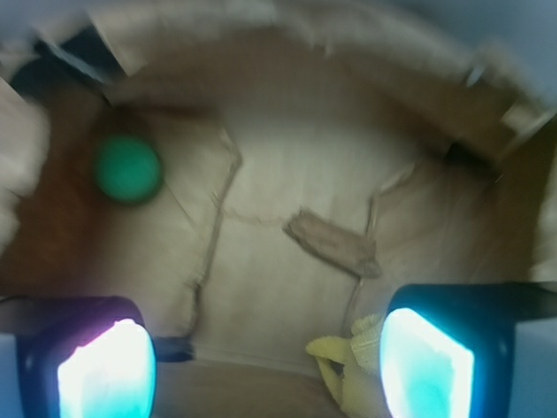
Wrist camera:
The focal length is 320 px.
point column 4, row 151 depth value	10.2 centimetres.
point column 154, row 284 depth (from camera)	20.1 centimetres.
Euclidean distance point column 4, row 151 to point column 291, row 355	19.0 centimetres.
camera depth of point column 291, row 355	20.6 centimetres.
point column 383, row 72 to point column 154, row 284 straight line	17.8 centimetres.
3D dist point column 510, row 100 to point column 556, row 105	1.6 centimetres.
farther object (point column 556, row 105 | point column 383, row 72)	Point column 383, row 72.
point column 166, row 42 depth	11.6 centimetres.
